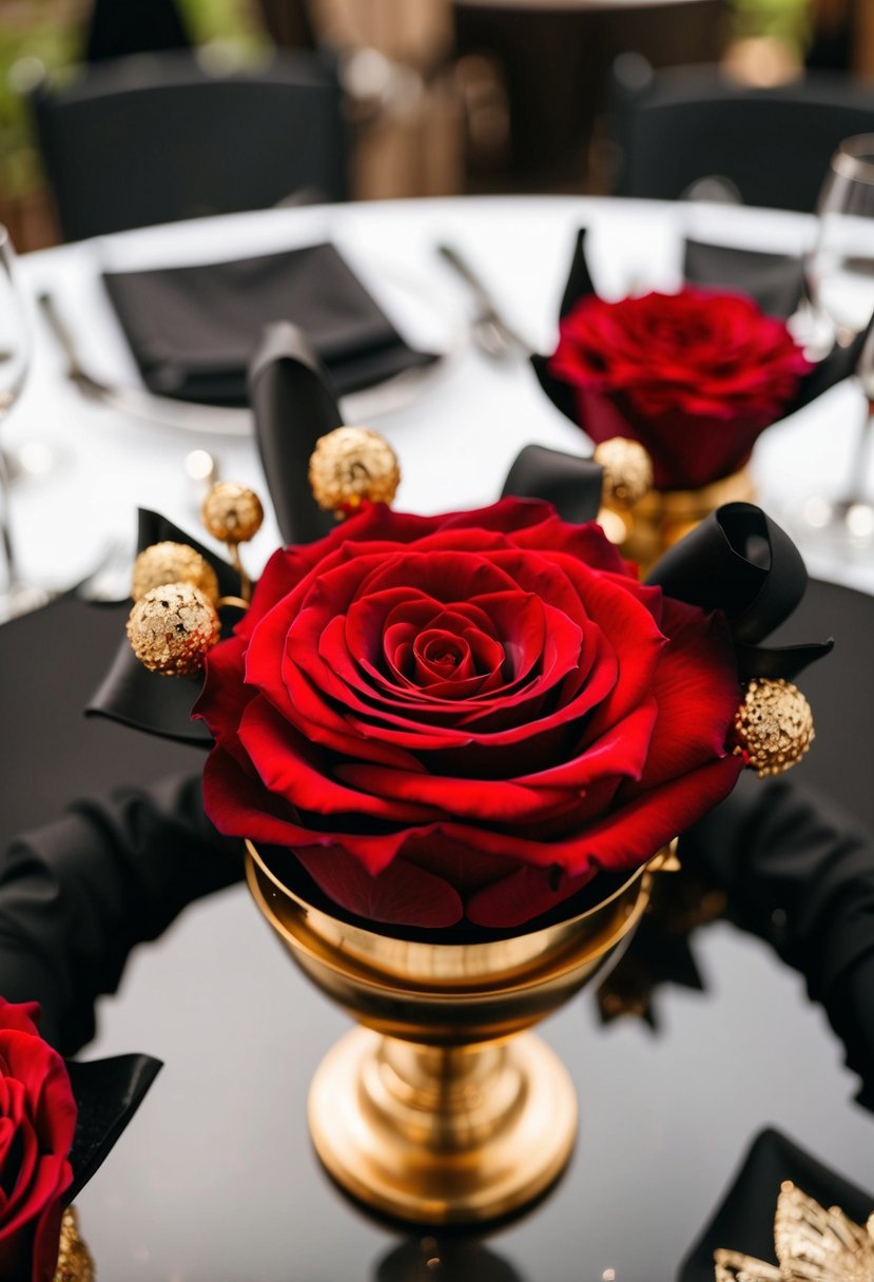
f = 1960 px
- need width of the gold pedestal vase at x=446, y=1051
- 4.1 inches
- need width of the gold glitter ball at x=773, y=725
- 1.0 inches
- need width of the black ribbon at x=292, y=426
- 1.1 inches
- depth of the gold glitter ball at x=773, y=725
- 20.7 inches
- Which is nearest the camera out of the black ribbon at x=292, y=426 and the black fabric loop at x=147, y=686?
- the black fabric loop
